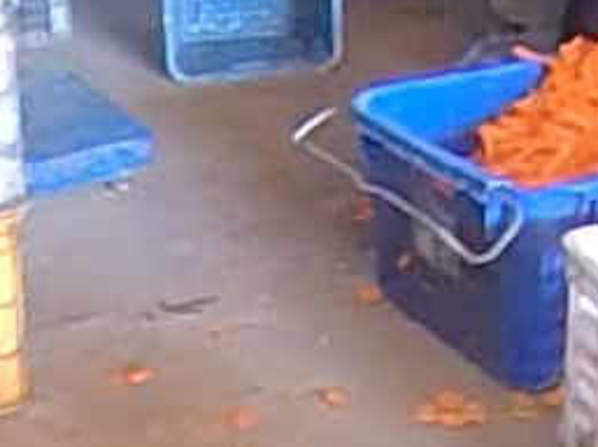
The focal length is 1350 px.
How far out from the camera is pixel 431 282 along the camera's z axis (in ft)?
5.860

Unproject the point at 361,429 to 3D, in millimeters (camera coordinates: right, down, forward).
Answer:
(76, 251, 1652)

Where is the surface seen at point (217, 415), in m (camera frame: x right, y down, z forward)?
(-0.101, 0.239, 1.672)

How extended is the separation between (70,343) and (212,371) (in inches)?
9.51

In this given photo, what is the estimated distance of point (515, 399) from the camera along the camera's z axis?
5.593ft

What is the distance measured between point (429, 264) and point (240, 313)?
0.303 meters

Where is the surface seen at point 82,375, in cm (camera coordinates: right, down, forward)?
(-29.1, 20.5, 180.1)

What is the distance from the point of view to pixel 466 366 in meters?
1.761

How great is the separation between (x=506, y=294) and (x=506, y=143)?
0.319 m

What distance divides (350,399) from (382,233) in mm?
277

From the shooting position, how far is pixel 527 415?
1.664 m

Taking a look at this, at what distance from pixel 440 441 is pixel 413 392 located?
0.108 meters

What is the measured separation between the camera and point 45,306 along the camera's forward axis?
1.981m

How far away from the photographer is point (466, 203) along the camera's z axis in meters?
1.683

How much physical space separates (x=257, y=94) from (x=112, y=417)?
1182mm

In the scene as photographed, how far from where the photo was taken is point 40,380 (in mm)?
1776

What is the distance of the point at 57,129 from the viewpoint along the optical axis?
91.25 inches

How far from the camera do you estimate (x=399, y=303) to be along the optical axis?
1855mm
